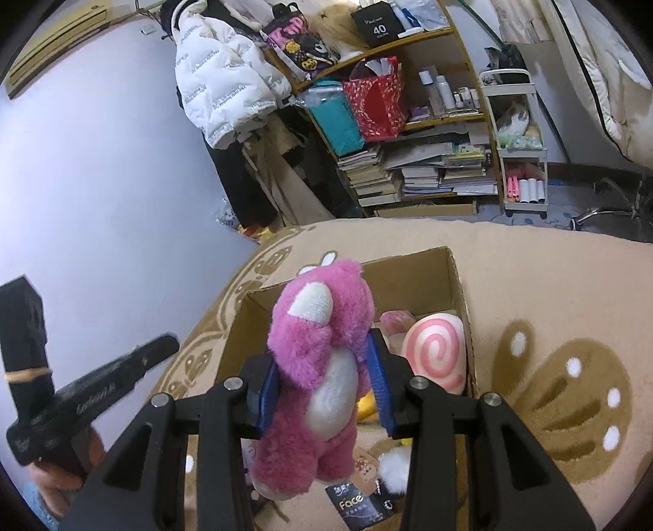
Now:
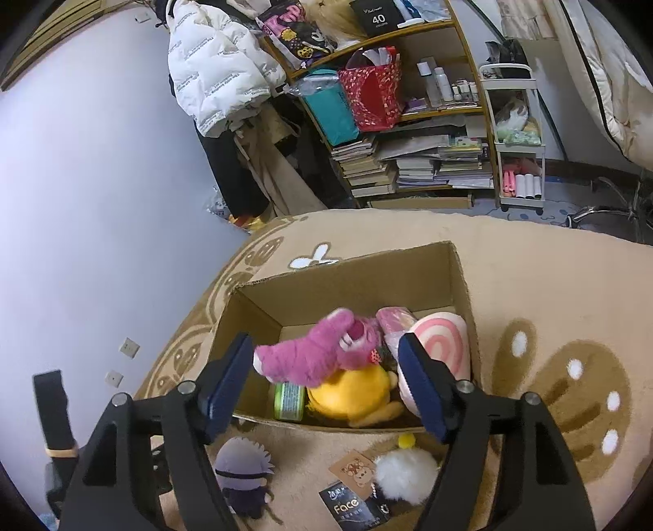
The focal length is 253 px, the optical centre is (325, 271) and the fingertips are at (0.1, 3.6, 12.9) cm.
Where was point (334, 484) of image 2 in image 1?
[340, 480]
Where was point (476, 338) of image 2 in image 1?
[470, 338]
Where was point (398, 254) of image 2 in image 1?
[399, 260]
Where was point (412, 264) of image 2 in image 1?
[412, 270]
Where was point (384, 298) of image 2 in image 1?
[388, 302]
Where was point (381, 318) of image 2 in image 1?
[385, 321]
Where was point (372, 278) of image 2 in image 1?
[376, 283]
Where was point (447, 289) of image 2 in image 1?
[448, 293]
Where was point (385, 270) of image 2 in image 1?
[387, 275]
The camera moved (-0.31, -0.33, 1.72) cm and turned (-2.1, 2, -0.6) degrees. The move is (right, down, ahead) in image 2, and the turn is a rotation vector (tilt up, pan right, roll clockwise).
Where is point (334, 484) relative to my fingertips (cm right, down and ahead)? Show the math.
Same point in image 1: (340, 480)
Lens distortion: too large to triangulate
Depth ≈ 17.9 cm
Right of the camera ≈ 0.9 cm
Down from the camera ≈ 20.6 cm
Offset = (right, down, depth) − fingertips = (0.9, 20.6, 17.9) − (0.1, 3.6, 12.9) = (0.8, 17.0, 5.0) cm
Between the fingers? no
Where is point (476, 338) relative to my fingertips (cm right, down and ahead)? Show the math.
Same point in image 1: (470, 338)
Lens distortion: too large to triangulate
Depth ≈ 13.6 cm
Right of the camera ≈ 9.6 cm
Down from the camera ≈ 4.2 cm
Offset = (right, down, depth) − fingertips = (9.6, 4.2, 13.6) − (0.1, 3.6, 12.9) = (9.5, 0.6, 0.7) cm
Between the fingers? no
